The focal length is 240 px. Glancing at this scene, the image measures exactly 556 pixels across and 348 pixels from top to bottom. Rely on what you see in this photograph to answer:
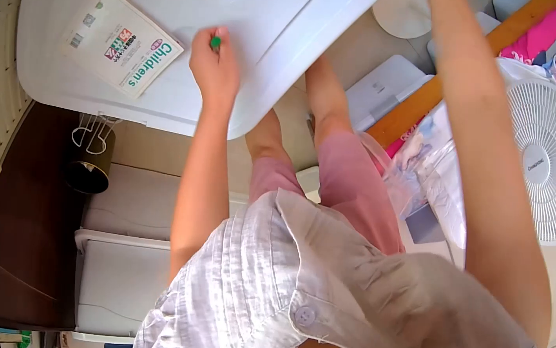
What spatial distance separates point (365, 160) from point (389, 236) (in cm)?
18.1

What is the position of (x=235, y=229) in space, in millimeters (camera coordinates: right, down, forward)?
(-33, 43, 181)

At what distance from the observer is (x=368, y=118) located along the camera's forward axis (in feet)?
2.738

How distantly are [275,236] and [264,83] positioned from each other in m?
0.352

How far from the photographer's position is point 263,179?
607 millimetres

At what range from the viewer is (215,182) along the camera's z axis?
0.324 metres

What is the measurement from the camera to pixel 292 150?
140.9 cm

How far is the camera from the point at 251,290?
0.449ft

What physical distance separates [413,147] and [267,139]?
0.453 metres

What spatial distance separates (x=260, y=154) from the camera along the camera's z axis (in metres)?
0.645

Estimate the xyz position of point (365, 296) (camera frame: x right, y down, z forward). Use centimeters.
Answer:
(6.4, 8.8, 15.1)

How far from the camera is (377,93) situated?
87.4cm

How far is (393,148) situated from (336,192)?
1.075 ft

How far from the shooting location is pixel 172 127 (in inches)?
17.82

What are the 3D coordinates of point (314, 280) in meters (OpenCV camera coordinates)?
(0.021, 0.061, 0.128)

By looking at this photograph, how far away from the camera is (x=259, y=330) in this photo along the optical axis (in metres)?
0.120
